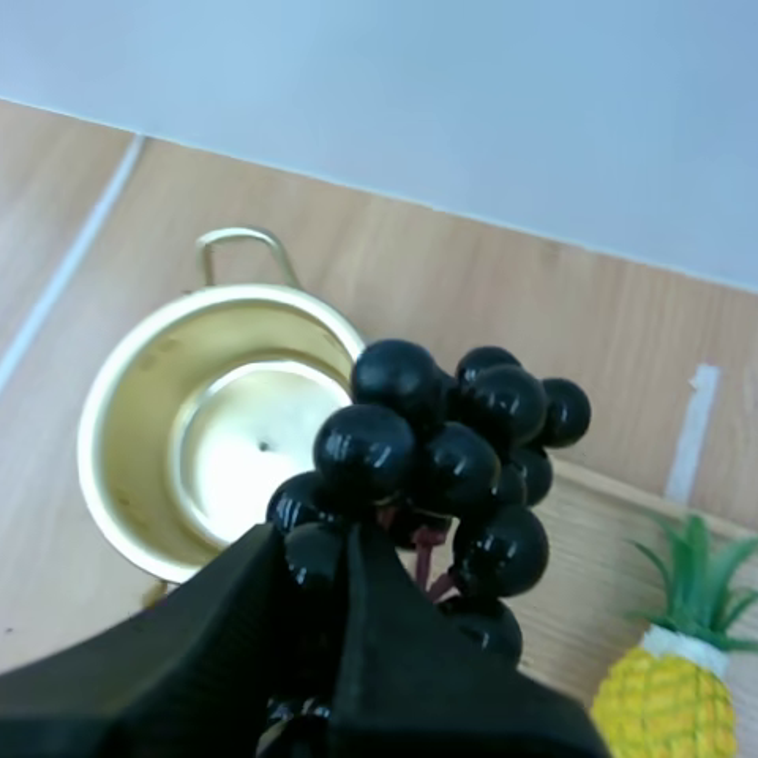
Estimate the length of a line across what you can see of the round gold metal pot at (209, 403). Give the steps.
True size: about 16.2 cm
Edges: (110, 540), (302, 292)
Apparent size = sqrt((302 - 110)^2 + (540 - 292)^2) = 314 px
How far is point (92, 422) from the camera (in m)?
0.329
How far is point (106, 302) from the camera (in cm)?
44.4
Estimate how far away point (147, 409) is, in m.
0.363
